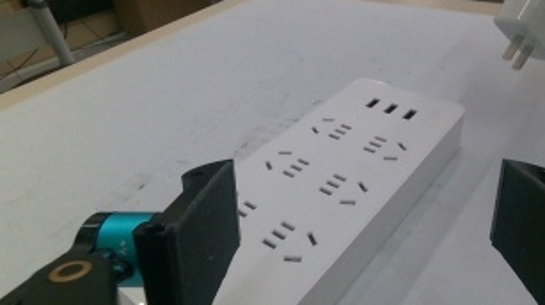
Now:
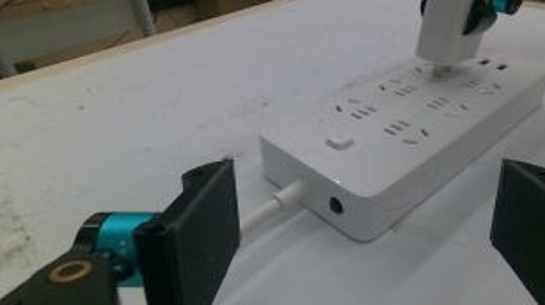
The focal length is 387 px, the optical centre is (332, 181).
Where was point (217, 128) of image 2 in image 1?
hidden
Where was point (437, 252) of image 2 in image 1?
out of view
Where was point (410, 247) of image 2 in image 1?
out of view
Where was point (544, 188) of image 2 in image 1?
on the gripper
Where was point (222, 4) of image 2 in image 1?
[143, 8]
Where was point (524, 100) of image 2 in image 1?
[435, 158]
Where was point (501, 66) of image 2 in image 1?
[409, 113]
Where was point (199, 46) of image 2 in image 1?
[73, 103]
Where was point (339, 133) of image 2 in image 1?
hidden
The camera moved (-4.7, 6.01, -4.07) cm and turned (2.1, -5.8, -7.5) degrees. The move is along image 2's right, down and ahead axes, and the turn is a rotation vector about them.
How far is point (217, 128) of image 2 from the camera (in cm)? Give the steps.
Match in image 1: hidden, so can't triangulate
Depth ≈ 28.0 cm
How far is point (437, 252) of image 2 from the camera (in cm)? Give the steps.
Match in image 1: out of view, so can't triangulate
Depth ≈ 18.5 cm
